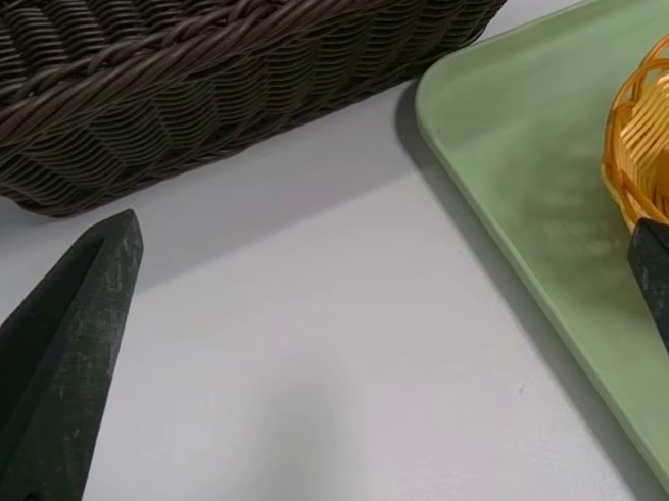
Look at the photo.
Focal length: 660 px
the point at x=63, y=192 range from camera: 0.267 m
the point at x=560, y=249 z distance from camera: 0.268 m
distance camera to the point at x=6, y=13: 0.340 m
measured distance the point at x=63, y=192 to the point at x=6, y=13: 0.138 m
